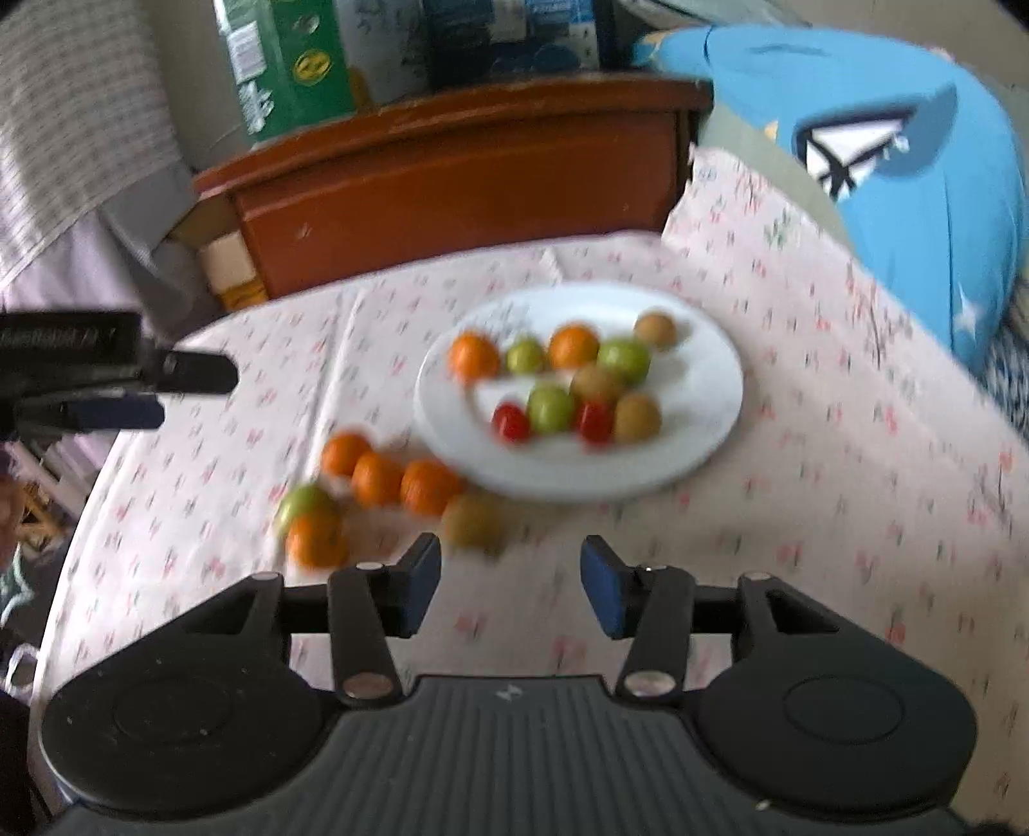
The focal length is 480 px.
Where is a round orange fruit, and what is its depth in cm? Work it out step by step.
Position in the image: (573, 343)
Opposite edges: (548, 355), (598, 338)
Size in pixels = √((598 − 548)² + (355 − 338)²) = 53 px
True size ≈ 3.4 cm
Depth = focal length × true size ÷ size in pixels = 480 × 3.4 ÷ 53 = 30.8 cm
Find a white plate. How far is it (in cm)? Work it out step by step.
Position in the image: (694, 381)
Opposite edges: (415, 392), (742, 392)
Size in pixels = 742 − 415 = 327 px
True size ≈ 20.3 cm
Depth = focal length × true size ÷ size in pixels = 480 × 20.3 ÷ 327 = 29.8 cm
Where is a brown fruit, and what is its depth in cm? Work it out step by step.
Position in the image: (637, 413)
Opposite edges: (637, 393), (637, 442)
Size in pixels = 442 − 393 = 49 px
True size ≈ 2.7 cm
Depth = focal length × true size ÷ size in pixels = 480 × 2.7 ÷ 49 = 26.4 cm
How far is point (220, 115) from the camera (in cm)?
60.3
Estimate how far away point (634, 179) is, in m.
0.408
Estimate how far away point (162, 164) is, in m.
0.495
